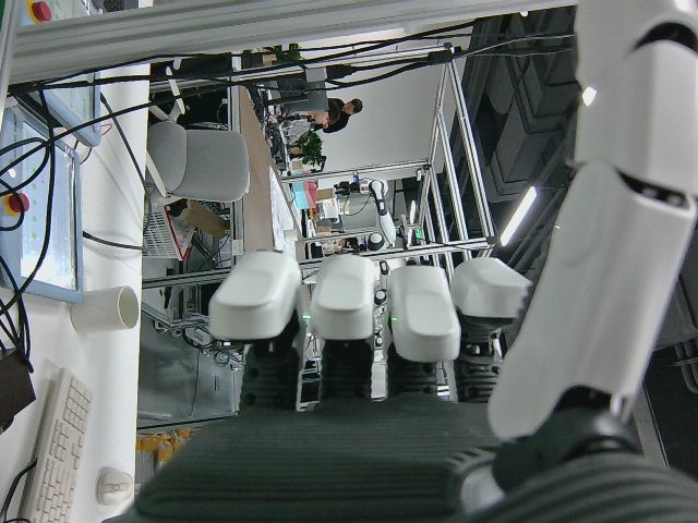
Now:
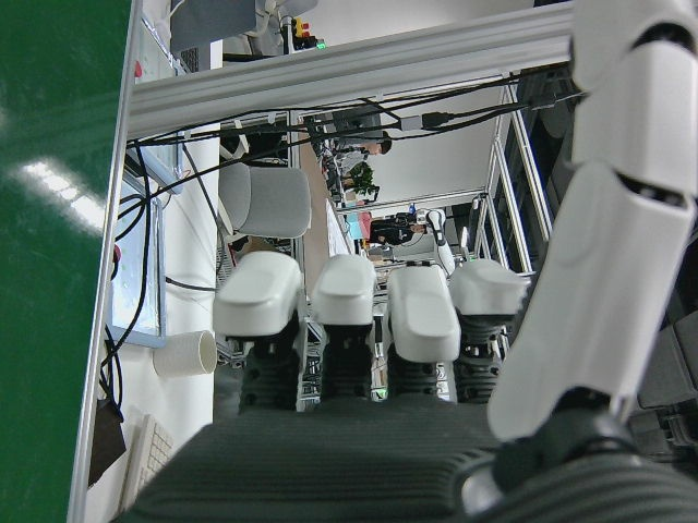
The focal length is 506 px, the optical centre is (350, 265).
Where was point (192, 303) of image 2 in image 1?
[114, 260]
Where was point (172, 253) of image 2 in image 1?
[93, 209]
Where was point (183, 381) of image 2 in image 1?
[104, 338]
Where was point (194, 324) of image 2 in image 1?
[116, 280]
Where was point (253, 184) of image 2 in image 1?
[189, 147]
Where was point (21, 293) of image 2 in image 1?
out of view
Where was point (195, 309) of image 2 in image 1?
[118, 267]
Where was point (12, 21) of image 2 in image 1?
out of view
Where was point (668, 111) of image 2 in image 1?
moved
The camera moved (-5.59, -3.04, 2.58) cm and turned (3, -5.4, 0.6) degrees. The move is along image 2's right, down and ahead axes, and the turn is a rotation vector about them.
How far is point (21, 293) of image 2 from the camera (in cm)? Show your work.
Same point in image 1: out of view, so can't triangulate
Estimated depth ~ 28.7 cm
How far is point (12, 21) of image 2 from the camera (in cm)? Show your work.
Same point in image 1: out of view, so can't triangulate
Estimated depth ~ 31.3 cm
